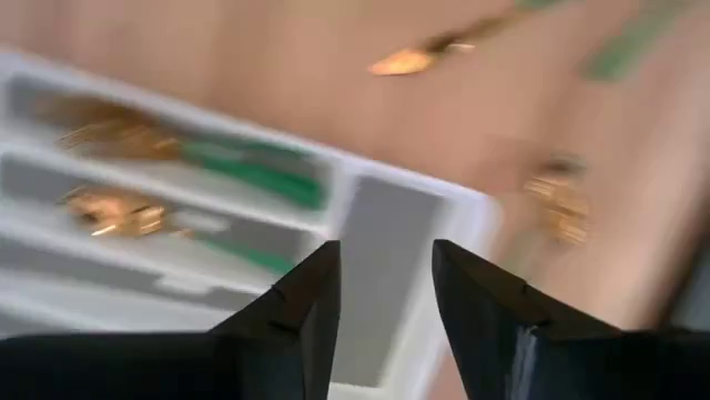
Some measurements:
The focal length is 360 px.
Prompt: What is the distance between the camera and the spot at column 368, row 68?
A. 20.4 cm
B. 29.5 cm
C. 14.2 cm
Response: B.

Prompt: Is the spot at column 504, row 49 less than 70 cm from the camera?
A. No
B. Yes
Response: B.

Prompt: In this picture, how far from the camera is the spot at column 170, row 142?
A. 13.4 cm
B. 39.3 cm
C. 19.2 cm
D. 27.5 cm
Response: D.

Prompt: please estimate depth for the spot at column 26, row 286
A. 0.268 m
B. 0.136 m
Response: A.

